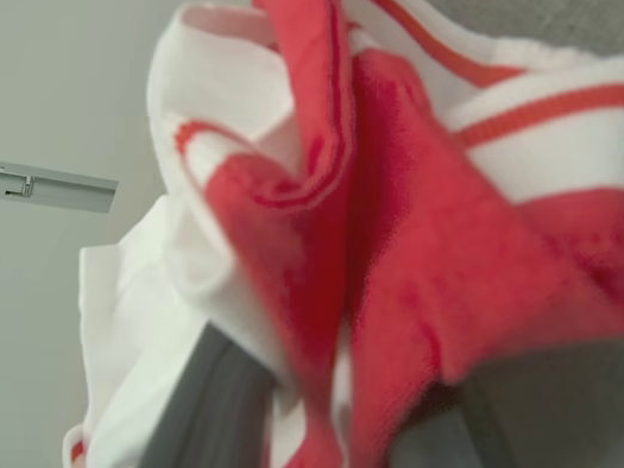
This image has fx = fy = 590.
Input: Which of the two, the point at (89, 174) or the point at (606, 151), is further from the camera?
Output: the point at (89, 174)
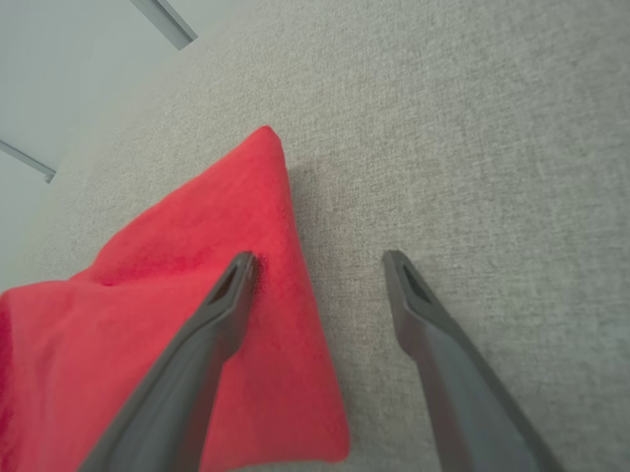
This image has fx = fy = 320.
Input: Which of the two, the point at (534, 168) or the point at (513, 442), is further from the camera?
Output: the point at (534, 168)
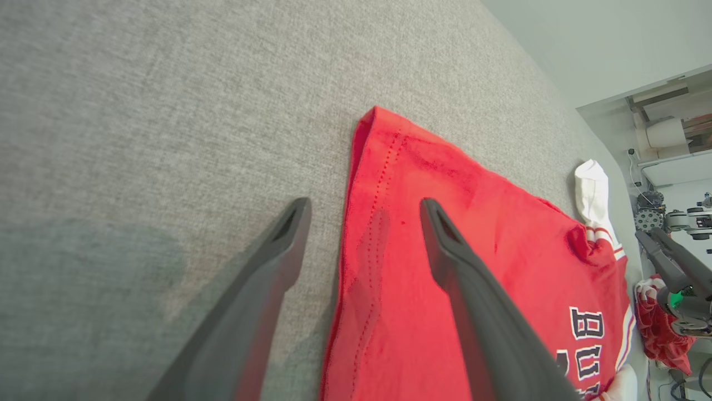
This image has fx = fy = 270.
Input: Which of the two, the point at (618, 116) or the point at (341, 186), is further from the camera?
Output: the point at (618, 116)
